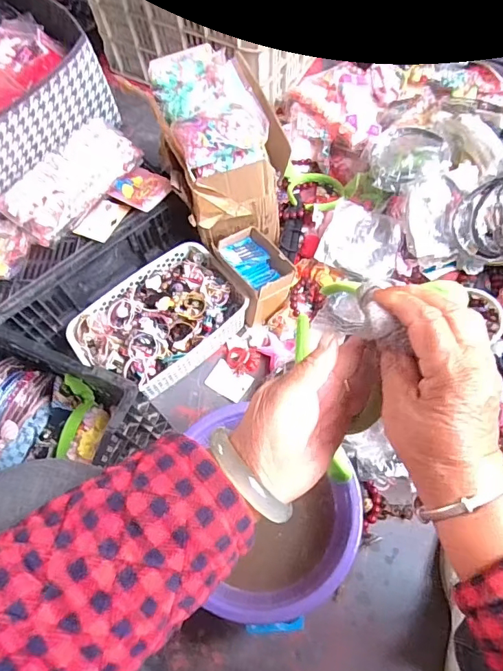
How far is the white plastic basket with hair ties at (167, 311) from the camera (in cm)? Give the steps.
Opposite edges: (83, 365), (217, 262)
Physical size ~ 30.9 cm
Apparent size = sqrt((217 - 83)**2 + (365 - 262)**2) = 169 px
Focal length ~ 460 px
Depth = focal length * physical size / apparent size = 460 * 30.9 / 169 = 84.1 cm
